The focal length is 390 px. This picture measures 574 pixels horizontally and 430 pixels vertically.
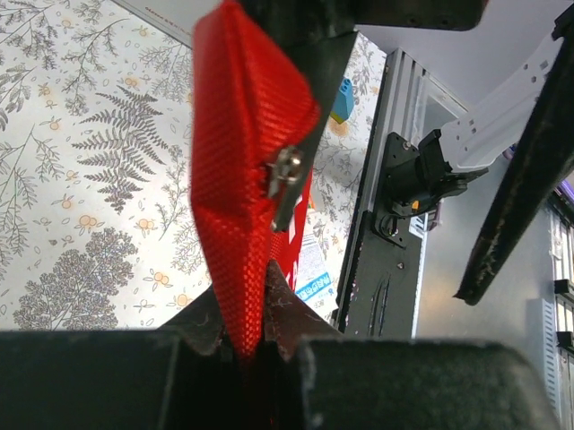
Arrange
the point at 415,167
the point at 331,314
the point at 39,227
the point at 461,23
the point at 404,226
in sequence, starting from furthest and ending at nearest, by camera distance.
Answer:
the point at 404,226, the point at 415,167, the point at 331,314, the point at 39,227, the point at 461,23

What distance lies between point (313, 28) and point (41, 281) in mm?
358

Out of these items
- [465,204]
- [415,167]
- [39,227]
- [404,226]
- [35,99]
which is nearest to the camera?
[39,227]

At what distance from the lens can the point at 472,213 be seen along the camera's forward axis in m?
0.76

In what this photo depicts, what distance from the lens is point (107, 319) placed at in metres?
0.37

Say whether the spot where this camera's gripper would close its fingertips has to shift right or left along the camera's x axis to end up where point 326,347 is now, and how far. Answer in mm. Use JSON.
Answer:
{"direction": "right", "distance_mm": 17}

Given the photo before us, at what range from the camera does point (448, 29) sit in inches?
4.86

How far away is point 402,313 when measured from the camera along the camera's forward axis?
58.3 cm

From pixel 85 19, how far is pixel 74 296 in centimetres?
33.0

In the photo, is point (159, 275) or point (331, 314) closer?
point (159, 275)

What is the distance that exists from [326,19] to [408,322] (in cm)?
54.5

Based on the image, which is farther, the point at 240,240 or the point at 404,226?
the point at 404,226

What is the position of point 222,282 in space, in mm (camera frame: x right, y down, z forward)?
(-12, 13, 72)

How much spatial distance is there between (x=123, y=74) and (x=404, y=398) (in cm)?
50.5

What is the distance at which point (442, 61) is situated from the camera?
79.6 cm

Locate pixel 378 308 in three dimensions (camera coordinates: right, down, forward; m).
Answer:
(0.130, 0.135, 0.563)

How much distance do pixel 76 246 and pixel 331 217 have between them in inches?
13.32

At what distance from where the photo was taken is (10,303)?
0.33 m

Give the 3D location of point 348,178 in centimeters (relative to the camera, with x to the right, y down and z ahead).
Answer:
(9.3, -5.6, 60.8)

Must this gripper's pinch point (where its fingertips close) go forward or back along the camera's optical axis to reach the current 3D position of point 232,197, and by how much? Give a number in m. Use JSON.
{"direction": "back", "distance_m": 0.081}

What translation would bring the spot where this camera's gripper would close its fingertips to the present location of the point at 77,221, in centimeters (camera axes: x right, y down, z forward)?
(-20.1, -1.3, 23.0)

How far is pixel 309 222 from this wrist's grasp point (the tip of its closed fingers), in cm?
39.5

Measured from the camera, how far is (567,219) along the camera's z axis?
3.097 ft

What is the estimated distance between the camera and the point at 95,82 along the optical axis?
0.43 metres

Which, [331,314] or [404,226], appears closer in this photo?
[331,314]

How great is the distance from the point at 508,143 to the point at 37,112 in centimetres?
51.6

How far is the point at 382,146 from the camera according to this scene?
0.67m
